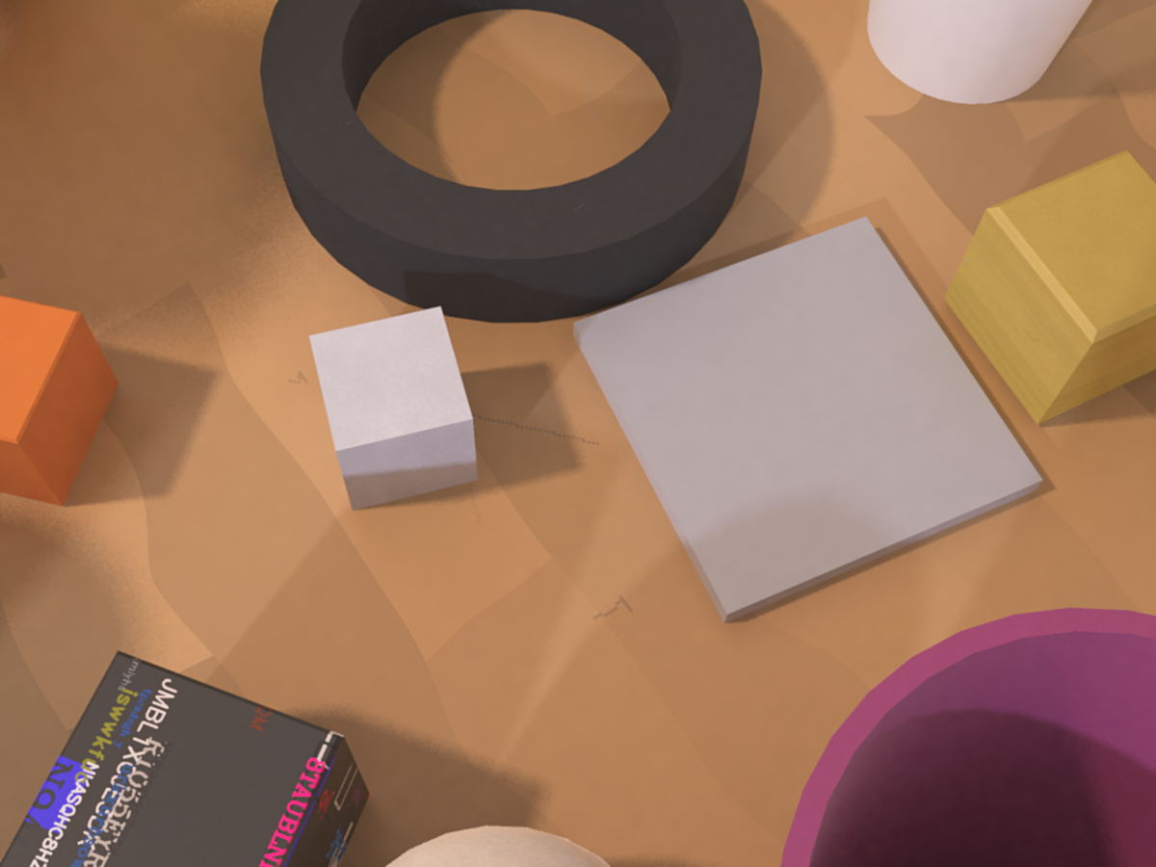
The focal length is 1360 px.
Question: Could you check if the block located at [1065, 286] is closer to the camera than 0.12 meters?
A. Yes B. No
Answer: B. No

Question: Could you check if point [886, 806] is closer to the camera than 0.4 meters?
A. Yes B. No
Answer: A. Yes

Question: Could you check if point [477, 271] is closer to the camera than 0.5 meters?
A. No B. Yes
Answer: B. Yes

